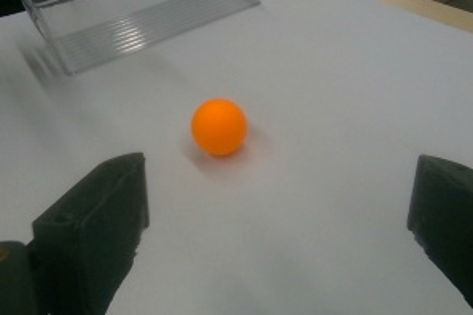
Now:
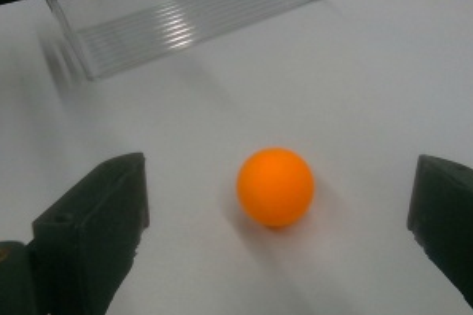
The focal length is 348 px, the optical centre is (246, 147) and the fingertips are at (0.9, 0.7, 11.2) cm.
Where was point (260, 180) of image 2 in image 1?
[208, 123]
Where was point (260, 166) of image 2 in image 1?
[207, 110]
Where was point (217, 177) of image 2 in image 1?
[178, 133]
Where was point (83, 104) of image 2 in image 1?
[64, 94]
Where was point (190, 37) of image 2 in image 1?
[150, 38]
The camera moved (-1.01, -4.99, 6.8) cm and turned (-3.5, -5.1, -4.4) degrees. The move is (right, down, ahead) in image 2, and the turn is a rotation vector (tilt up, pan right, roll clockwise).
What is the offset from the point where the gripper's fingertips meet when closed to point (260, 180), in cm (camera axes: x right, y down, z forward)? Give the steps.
Match in image 1: (208, 123)
Lens distortion: small
Corrected for the turn = (208, 123) rotated by (3.5, 5.1, 4.4) degrees = (242, 100)
Shift in y = 100 - 180 = -80 px
Pixels from centre = 100 - 147 = -47 px
Depth = (focal length * move down - pixels from centre * move ahead) / shift = (348 * (-4.99) - (-47) * 6.8) / (-80) = (-1736.52 - (-319.6)) / (-80) = -1416.92 / (-80) = 17.7 cm
Right of the camera = (x - centre x) * depth / focal length = (260 - 246) * 17.7 / 348 = 0.7 cm
Down from the camera = (y - centre y) * depth / focal length = (180 - 147) * 17.7 / 348 = 1.7 cm
From the fingertips = (right, down, depth) - fingertips = (0.7, 1.7, 17.7) - (0.9, 0.7, 11.2) = (-0.2, 1.0, 6.5) cm
Would the fingertips close on that exact spot? no
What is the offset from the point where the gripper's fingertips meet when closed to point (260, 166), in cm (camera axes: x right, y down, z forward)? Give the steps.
Match in image 1: (207, 110)
Lens distortion: small
Corrected for the turn = (207, 110) rotated by (3.5, 5.1, 4.4) degrees = (242, 87)
Shift in y = 87 - 166 = -79 px
Pixels from centre = 87 - 147 = -60 px
Depth = (focal length * move down - pixels from centre * move ahead) / shift = (348 * (-4.99) - (-60) * 6.8) / (-79) = (-1736.52 - (-408)) / (-79) = -1328.52 / (-79) = 16.8 cm
Right of the camera = (x - centre x) * depth / focal length = (260 - 246) * 16.8 / 348 = 0.7 cm
Down from the camera = (y - centre y) * depth / focal length = (166 - 147) * 16.8 / 348 = 0.9 cm
From the fingertips = (right, down, depth) - fingertips = (0.7, 0.9, 16.8) - (0.9, 0.7, 11.2) = (-0.2, 0.2, 5.6) cm
Would the fingertips close on that exact spot? no
